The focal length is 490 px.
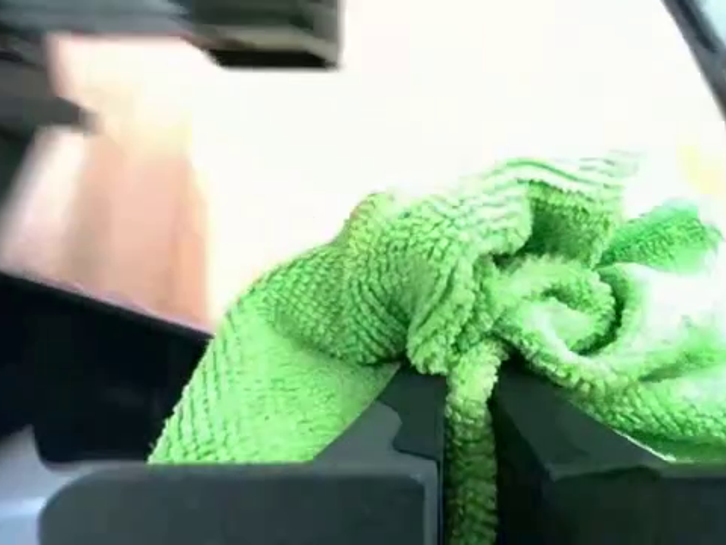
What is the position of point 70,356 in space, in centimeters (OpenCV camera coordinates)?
(-7.0, 2.0, 12.5)

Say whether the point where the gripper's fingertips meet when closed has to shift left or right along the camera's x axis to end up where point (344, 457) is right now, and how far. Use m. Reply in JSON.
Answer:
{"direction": "left", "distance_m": 0.024}

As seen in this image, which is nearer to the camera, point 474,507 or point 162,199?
point 474,507

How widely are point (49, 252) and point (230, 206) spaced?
4.8cm

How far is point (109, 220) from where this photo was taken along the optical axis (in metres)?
0.143

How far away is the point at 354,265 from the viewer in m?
0.092

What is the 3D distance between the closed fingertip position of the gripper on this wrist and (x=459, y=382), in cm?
2.7

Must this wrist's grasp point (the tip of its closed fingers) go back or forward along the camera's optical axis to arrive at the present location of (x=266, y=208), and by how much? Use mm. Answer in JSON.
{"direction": "forward", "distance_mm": 41}

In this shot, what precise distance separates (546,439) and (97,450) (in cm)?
10.1

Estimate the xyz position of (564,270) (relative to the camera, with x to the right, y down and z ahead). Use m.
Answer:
(0.040, 0.000, 0.092)

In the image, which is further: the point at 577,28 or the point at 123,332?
the point at 577,28

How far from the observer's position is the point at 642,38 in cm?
20.3

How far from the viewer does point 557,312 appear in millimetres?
90

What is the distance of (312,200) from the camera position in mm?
152

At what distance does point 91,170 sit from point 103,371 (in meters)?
0.062

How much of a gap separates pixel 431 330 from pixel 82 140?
128 millimetres

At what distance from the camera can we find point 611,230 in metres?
0.092

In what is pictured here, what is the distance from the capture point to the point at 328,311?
0.095m

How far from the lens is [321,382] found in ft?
0.303

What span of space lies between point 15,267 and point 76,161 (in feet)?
0.117

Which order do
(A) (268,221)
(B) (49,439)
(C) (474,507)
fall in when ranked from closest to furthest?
(C) (474,507) < (B) (49,439) < (A) (268,221)

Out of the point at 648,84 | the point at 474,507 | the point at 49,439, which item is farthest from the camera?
the point at 648,84

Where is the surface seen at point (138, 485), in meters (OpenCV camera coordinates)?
(-0.016, 0.015, 0.036)

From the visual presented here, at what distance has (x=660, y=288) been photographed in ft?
0.291

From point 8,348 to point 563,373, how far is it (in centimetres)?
12.7

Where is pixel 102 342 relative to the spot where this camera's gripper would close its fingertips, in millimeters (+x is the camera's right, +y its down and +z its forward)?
(-86, -3, 20)

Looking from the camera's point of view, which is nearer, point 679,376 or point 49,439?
point 679,376
